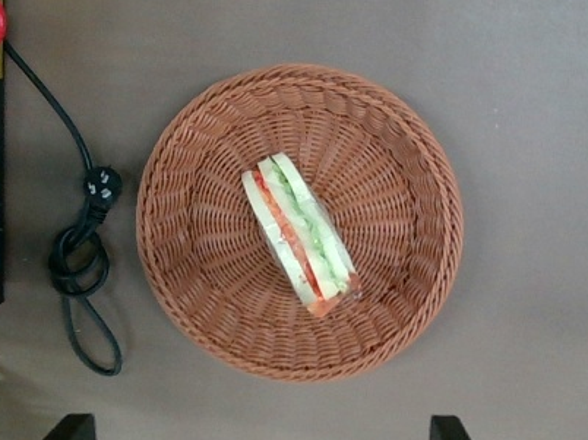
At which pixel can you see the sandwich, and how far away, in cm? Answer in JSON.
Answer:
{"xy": [296, 236], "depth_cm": 46.5}

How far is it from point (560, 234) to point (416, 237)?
14.2cm

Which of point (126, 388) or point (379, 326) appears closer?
point (379, 326)

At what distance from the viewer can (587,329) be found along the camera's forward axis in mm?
559

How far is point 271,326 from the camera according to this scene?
0.57m

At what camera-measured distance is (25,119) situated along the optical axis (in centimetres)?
56.2

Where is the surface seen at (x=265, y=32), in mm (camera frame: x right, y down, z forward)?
(-26, -170, 523)

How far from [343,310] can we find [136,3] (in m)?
0.35

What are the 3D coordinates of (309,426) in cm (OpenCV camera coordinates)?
(1.7, 22.7, 61.5)

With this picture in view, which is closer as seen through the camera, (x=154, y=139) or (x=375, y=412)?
(x=154, y=139)

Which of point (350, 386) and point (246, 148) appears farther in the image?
point (350, 386)

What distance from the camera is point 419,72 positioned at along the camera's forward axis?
1.697 ft

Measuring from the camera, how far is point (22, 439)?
25.81 inches

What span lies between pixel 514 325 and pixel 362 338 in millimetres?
159

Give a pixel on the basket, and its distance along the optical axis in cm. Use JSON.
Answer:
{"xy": [205, 247], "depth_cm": 56.3}

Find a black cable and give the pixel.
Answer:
(82, 262)

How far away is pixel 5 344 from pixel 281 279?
0.32 meters

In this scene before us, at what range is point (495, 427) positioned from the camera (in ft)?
1.95

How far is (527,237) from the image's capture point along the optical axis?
1.782 ft

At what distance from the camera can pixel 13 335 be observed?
0.62 metres
